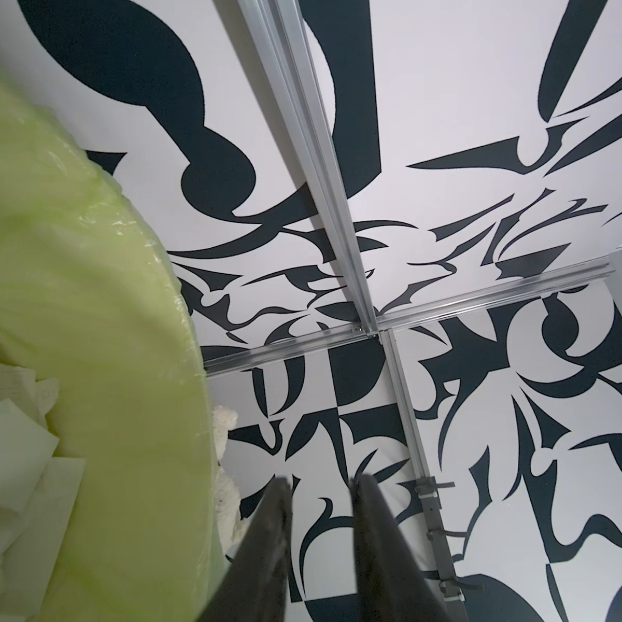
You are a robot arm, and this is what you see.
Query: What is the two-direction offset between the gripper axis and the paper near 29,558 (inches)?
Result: It's 6.3 inches left and 4.7 inches down.
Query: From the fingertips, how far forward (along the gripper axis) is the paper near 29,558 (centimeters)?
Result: About 5.0 centimeters, forward only.
